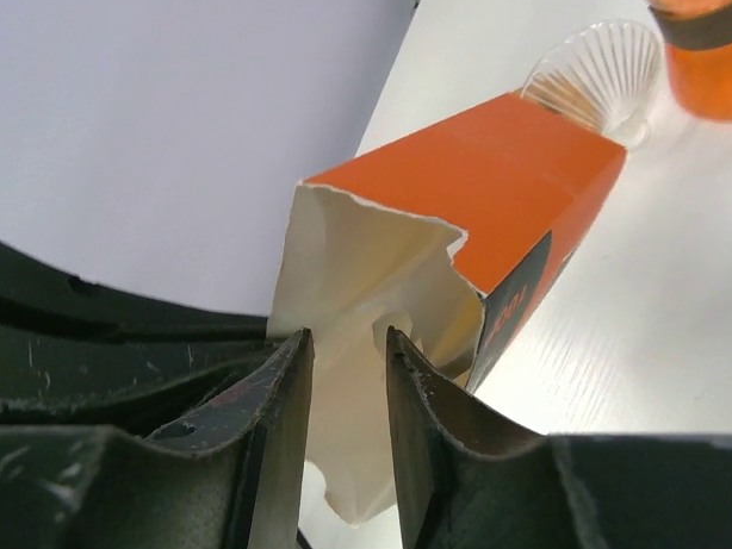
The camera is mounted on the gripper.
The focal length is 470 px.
distance from camera to the spot at (x=73, y=8) (centimeters):
46.7
the spot at (x=197, y=182)/the spot at (x=168, y=363) farther from lens:
spot at (x=197, y=182)
the spot at (x=411, y=45) depth (from camera) (centimeters):
59.9
depth to the spot at (x=705, y=404) (centimeters):
28.5
sensor-to-spot at (x=85, y=212) distance (centimeters):
52.8
